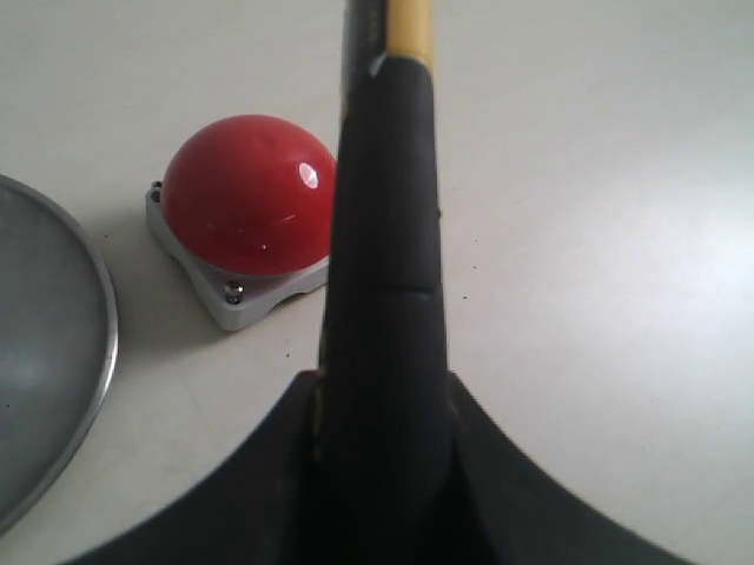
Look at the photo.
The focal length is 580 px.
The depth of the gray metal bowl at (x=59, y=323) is 27.0 cm.
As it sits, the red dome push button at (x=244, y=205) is 7.4 cm tall.
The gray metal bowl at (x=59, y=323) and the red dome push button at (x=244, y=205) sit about 10.3 cm from each other.
